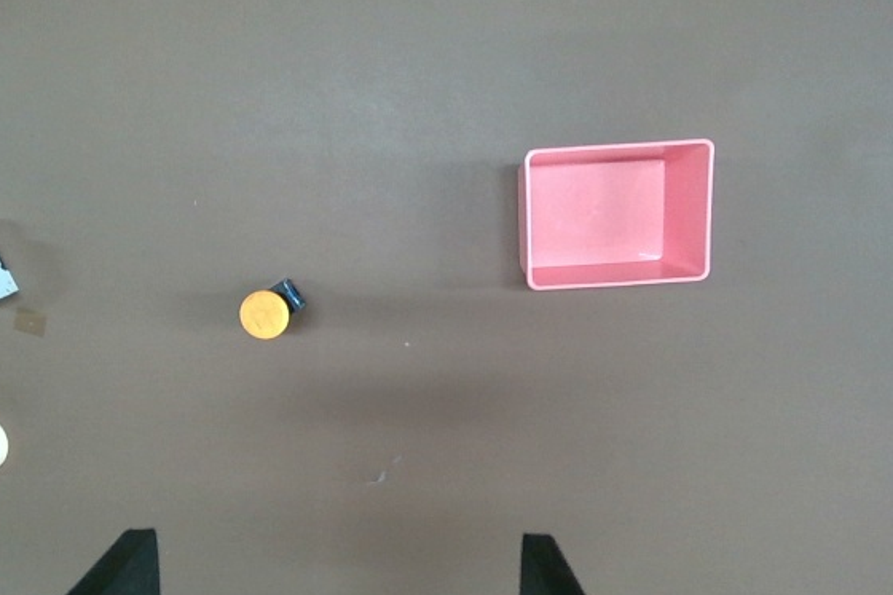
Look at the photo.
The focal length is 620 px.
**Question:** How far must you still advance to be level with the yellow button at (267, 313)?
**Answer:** 0.333 m

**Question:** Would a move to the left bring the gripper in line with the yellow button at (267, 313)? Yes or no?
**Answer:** Yes

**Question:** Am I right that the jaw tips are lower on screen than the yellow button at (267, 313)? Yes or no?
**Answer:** Yes

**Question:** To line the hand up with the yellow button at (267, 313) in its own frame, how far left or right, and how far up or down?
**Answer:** 0.081 m to the left and 0.030 m up

